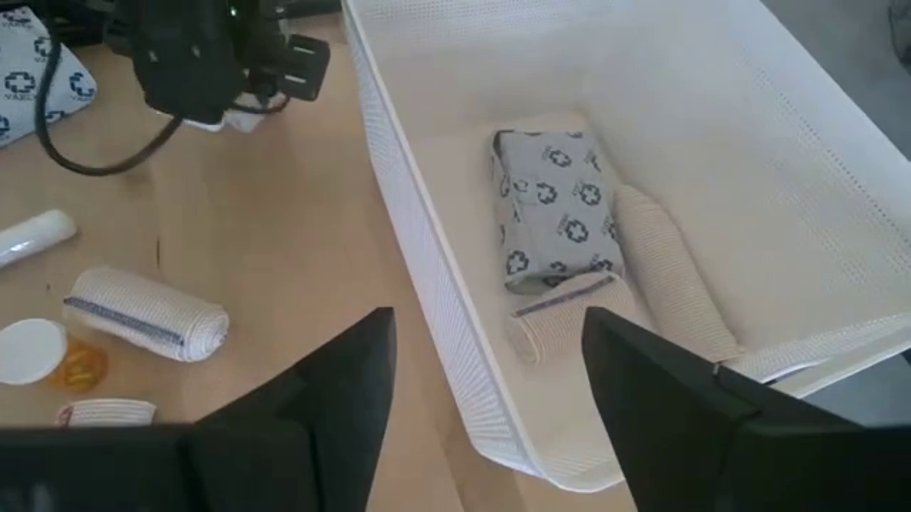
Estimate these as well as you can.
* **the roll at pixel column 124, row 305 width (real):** 5.0 centimeters
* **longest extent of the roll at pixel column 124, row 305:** 12.0 centimeters
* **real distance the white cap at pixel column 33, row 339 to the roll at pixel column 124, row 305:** 5.6 centimeters
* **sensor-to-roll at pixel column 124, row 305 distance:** 35.3 centimeters
